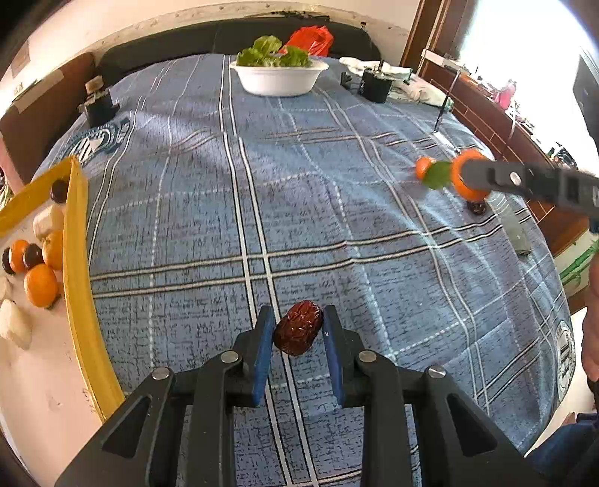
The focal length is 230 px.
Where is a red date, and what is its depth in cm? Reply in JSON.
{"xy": [296, 332], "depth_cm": 11.0}
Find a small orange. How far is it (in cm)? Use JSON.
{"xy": [471, 195], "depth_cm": 11.5}
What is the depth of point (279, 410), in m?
0.110
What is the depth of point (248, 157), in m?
0.207
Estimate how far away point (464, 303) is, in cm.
15.8
